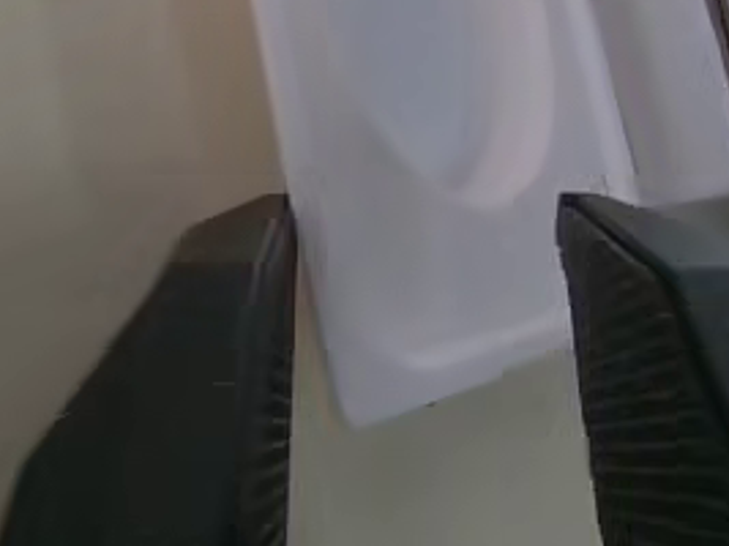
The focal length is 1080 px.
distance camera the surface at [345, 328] approximately 4.1 inches
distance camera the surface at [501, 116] approximately 6.4 inches
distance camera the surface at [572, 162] approximately 6.6 inches
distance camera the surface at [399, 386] approximately 4.2 inches
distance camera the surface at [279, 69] approximately 4.3 inches
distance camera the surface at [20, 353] approximately 3.4 inches
